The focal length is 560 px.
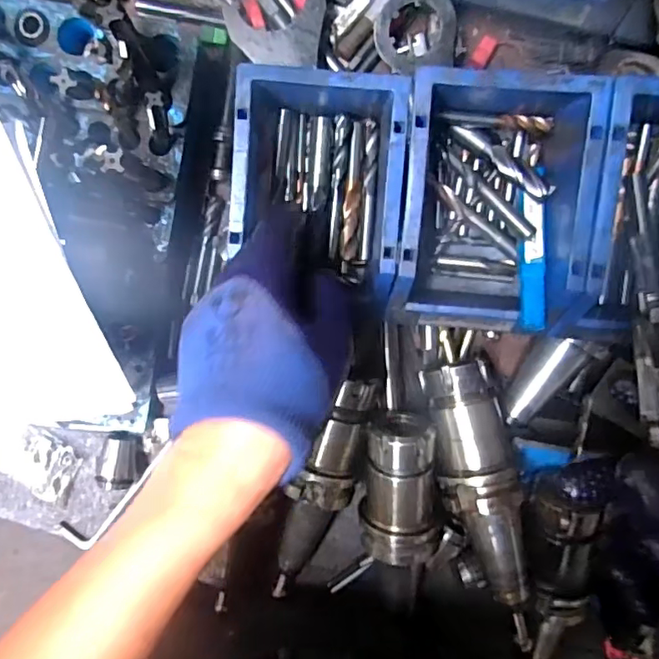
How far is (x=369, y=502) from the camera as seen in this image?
0.43 m

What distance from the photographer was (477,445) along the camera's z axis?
0.41 meters

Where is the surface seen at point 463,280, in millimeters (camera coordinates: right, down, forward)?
(92, -34, 402)

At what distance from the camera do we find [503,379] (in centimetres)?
45.5

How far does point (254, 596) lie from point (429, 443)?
19.9cm

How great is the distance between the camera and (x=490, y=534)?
406 mm

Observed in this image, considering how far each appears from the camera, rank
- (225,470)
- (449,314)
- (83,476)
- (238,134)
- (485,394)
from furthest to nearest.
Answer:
(83,476) > (485,394) > (449,314) > (238,134) > (225,470)

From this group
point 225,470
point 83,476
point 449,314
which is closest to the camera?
point 225,470

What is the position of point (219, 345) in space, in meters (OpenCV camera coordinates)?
(-0.054, 0.008, 0.272)

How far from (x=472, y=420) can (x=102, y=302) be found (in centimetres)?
27.7

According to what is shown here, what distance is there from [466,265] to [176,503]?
249 millimetres

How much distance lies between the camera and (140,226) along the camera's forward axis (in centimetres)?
38.9

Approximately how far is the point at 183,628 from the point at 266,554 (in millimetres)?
82

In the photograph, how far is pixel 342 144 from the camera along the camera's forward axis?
0.38 m

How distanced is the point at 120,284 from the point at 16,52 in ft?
0.56

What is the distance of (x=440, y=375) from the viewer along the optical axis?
408mm

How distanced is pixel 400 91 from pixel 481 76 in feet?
0.15

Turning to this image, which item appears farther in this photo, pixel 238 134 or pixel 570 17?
pixel 570 17

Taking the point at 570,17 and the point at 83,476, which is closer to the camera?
the point at 570,17

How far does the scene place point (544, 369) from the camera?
1.396 feet

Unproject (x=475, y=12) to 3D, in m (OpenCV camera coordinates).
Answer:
(0.109, -0.239, 0.429)

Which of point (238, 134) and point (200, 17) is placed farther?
point (200, 17)

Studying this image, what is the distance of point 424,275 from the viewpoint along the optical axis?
401 millimetres
